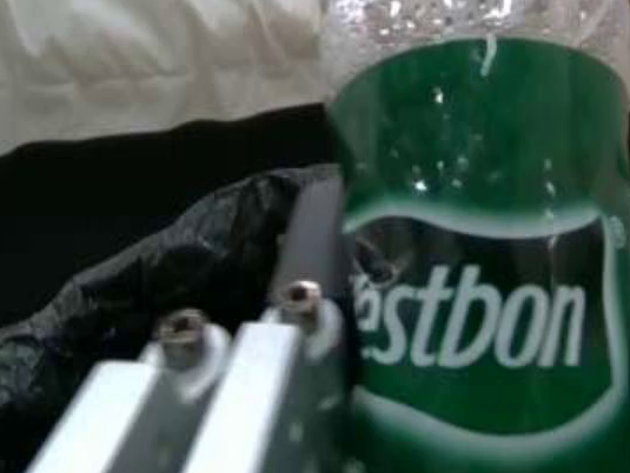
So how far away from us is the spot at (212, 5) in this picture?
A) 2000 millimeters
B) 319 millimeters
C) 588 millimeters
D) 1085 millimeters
C
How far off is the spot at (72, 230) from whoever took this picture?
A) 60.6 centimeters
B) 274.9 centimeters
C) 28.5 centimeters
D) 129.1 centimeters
A
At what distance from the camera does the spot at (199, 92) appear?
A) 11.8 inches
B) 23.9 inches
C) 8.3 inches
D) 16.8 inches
B
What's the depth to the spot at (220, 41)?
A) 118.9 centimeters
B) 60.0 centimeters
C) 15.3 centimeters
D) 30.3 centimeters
B
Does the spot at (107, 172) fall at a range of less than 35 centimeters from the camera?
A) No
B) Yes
A
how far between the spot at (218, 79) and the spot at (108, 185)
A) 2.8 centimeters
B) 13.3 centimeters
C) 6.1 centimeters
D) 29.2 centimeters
B
